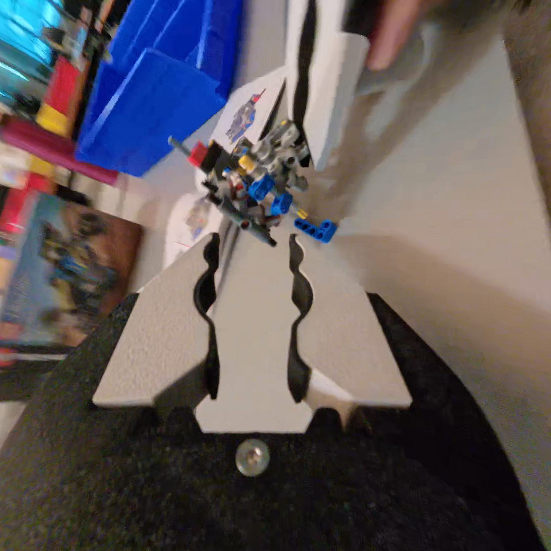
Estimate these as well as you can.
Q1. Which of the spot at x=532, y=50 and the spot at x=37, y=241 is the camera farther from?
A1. The spot at x=37, y=241.

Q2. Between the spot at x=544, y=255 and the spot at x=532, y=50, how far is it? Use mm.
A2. Around 105 millimetres.

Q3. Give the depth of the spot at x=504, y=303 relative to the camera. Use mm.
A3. Around 130 millimetres.

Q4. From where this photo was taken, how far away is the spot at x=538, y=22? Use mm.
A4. Around 144 millimetres.

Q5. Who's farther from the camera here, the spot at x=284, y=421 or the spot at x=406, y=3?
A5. The spot at x=284, y=421.

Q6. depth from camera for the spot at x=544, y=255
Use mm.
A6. Around 125 millimetres.

